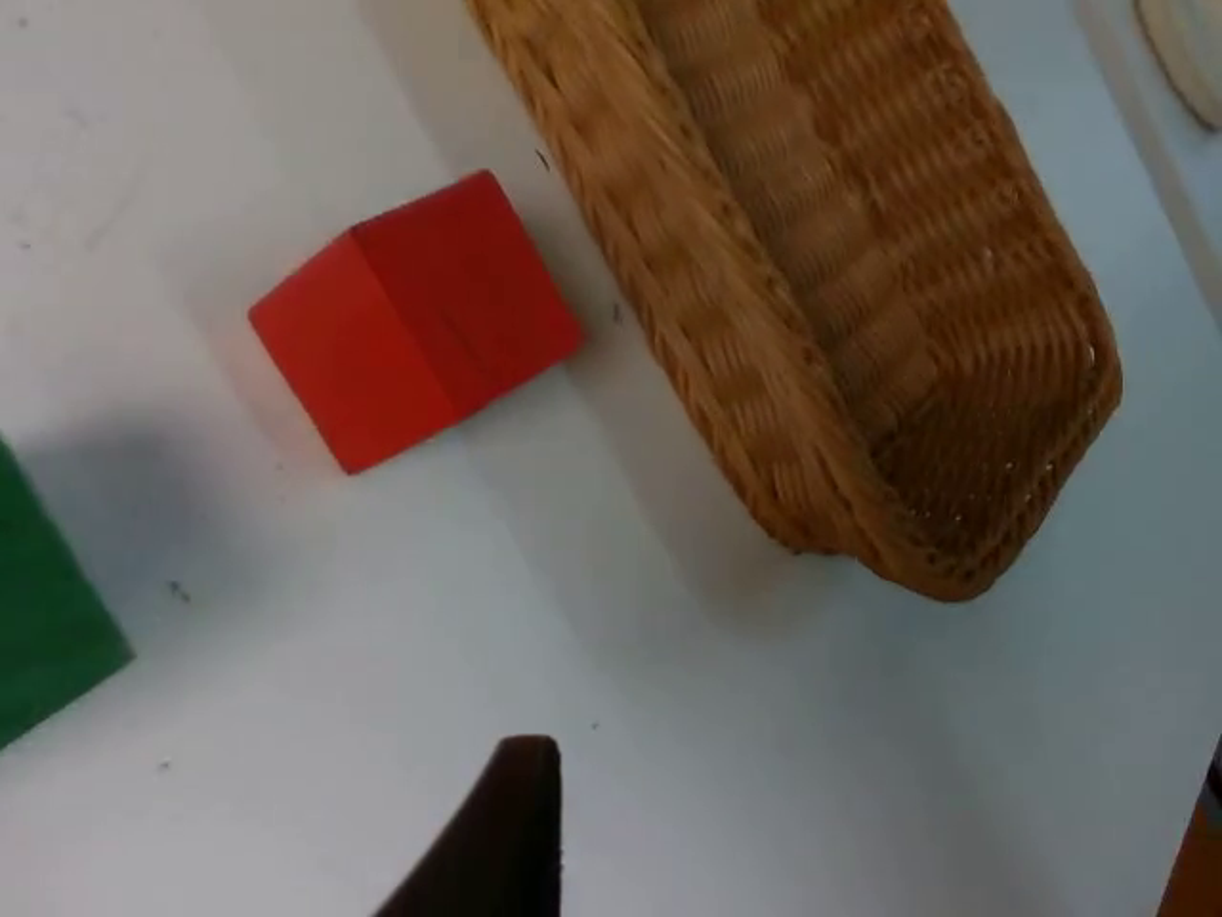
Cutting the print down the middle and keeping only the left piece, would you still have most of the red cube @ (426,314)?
Yes.
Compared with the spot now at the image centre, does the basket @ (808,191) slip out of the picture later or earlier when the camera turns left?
Earlier.
